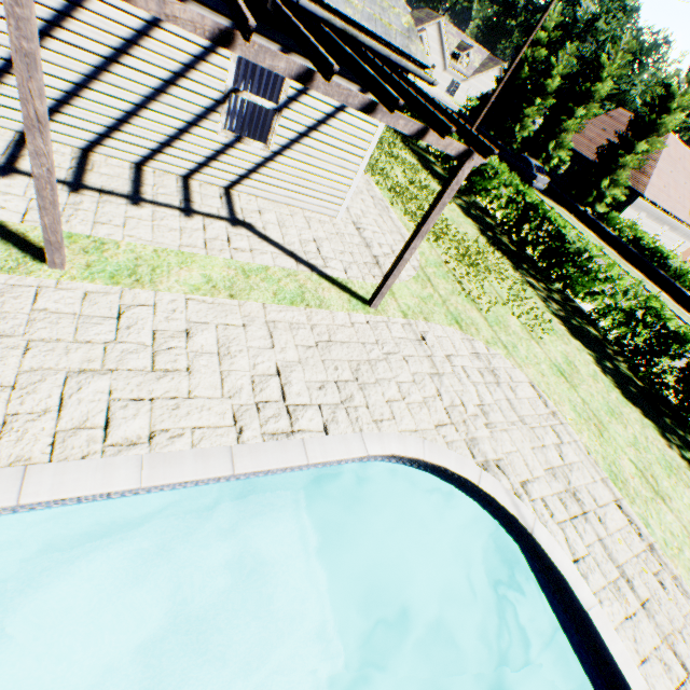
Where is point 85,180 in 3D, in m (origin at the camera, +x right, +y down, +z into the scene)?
(-4.18, -2.65, 5.56)

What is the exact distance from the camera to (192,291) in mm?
5000

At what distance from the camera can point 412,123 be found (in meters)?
4.24

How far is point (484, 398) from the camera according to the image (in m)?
6.37

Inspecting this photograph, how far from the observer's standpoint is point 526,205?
1349cm

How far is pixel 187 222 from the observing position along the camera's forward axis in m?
5.98

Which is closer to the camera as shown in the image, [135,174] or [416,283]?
[135,174]

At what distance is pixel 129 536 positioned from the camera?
4.30 m

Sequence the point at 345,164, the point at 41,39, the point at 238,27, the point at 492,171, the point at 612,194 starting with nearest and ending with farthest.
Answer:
the point at 238,27, the point at 41,39, the point at 345,164, the point at 492,171, the point at 612,194

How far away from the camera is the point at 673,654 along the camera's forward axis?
447 centimetres

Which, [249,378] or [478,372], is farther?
[478,372]

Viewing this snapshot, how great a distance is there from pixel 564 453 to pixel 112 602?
7.45 m

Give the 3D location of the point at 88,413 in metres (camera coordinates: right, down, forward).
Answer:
(-2.51, 0.67, 3.38)

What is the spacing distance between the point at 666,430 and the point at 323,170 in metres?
10.7

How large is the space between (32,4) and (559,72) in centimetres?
4058

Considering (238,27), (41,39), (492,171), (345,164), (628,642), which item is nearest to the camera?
(238,27)

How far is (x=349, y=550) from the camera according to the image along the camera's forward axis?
6.50 metres

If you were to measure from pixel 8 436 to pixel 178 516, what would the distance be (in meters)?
2.05

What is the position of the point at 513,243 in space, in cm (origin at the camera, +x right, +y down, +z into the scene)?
(667, -403, 1364)

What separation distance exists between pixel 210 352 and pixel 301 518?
3753 millimetres

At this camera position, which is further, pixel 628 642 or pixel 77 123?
pixel 77 123

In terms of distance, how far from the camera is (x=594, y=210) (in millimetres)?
29625

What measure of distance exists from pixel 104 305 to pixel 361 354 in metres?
3.60
